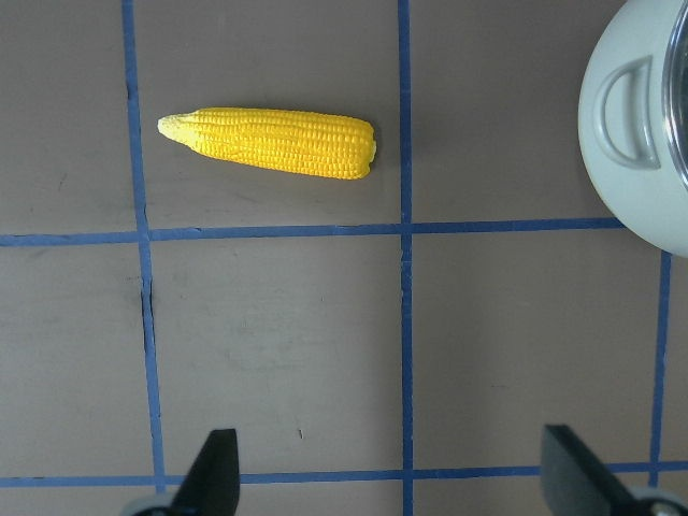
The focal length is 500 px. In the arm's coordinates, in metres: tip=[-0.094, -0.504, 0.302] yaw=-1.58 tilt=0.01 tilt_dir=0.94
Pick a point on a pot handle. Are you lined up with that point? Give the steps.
Pot handle: at (639, 67)
Where the gripper would land: (362, 288)
Offset right in the image ≈ 0.178 m
Offset up in the image ≈ 0.165 m
Image right, in the arm's axes = (cos(yaw), sin(yaw)) = (cos(-1.58), sin(-1.58)) = (-0.009, -1.000)
Image up, in the arm's axes = (-sin(yaw), cos(yaw)) = (1.000, -0.009)
Move = offset right × image right + offset up × image up = 0.178 × (-0.009, -1.000) + 0.165 × (1.000, -0.009) = (0.163, -0.179) m
New position = tip + move = (-0.094, -0.504) + (0.163, -0.179) = (0.069, -0.683) m
Length of the move = √(0.163² + (-0.179)²) = 0.242 m
Lined up (within 0.02 m)? 0.242 ≥ 0.02, so no
